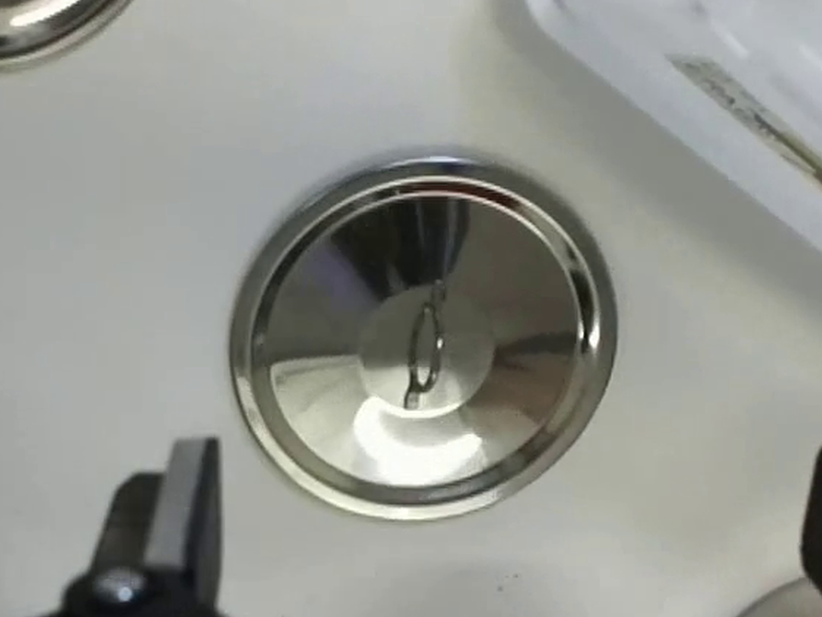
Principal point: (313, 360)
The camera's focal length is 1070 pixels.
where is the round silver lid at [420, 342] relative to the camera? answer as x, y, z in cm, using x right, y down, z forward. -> (2.8, -0.4, 28.1)
